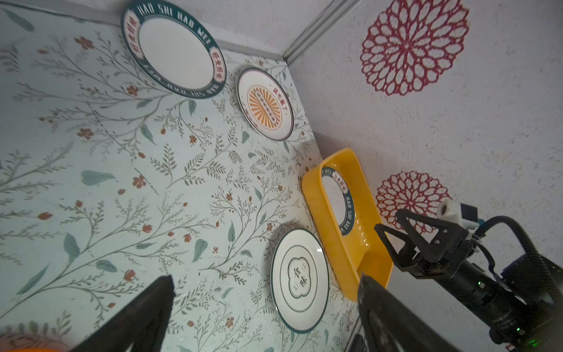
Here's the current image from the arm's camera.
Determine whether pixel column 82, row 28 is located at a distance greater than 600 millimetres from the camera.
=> nope
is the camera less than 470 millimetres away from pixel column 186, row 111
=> yep
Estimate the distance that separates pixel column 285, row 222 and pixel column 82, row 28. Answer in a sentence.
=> The distance is about 451 millimetres.
